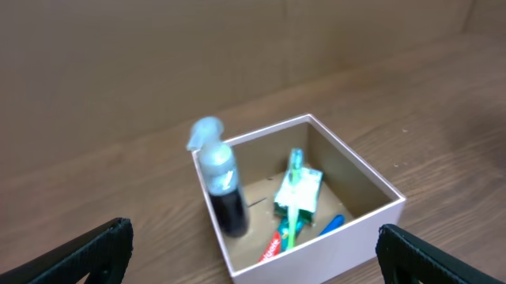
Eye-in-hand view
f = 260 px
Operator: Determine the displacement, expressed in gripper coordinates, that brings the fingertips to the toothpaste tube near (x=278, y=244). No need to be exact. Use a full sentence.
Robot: In the gripper's frame, the offset from the fingertips to the toothpaste tube near (x=278, y=244) is 3 cm right, 18 cm down and 16 cm forward.
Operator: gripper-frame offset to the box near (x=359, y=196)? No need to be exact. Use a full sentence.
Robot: In the end effector's own frame, reaching the box near (x=359, y=196) takes a move of 14 cm right, 14 cm down and 20 cm forward.
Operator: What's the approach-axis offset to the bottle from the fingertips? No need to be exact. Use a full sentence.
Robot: The forward distance from the fingertips along the gripper's axis to the bottle is 19 cm.
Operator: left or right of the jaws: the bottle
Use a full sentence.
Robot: Measured against the claw, the bottle lies left.
